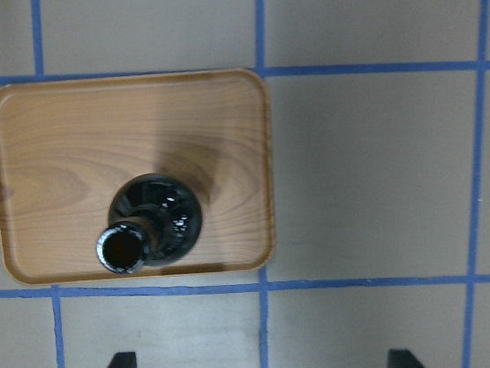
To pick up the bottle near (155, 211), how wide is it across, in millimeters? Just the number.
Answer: 82
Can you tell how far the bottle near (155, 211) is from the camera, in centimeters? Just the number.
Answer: 34.4
